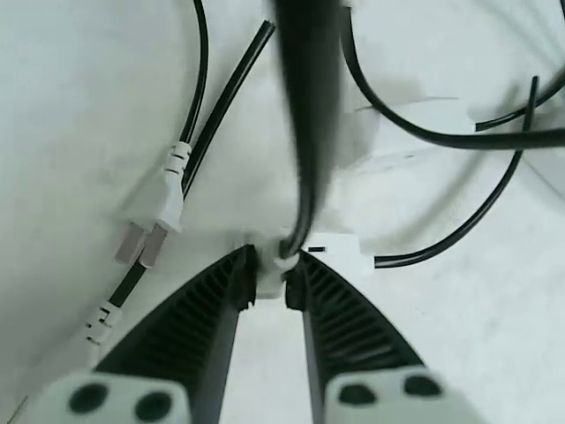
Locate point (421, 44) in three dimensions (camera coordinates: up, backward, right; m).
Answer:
(0.081, -0.192, 0.063)

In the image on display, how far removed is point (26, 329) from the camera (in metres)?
0.15

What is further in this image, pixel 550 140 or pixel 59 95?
pixel 59 95

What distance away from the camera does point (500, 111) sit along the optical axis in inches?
7.68

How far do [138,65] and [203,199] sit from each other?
6.3cm

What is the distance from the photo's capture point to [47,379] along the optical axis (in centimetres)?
14.7

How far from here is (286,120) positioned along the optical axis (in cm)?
17.6

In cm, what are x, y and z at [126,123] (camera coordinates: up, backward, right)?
(3.7, -16.4, -6.7)

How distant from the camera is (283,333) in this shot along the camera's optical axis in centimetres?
16.4

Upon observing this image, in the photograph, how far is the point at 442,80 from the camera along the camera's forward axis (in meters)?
0.19

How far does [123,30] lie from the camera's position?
0.17 metres

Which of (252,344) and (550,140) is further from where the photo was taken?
(252,344)

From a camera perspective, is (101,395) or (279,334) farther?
(279,334)

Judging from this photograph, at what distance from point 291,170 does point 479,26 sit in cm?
12.2

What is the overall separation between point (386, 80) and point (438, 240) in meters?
0.08

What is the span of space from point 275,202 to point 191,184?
0.04m

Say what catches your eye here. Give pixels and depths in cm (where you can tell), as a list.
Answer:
- small white cord fitting (267,283)
- loose plug (157,206): 15.0 cm

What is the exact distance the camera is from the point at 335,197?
17.5cm
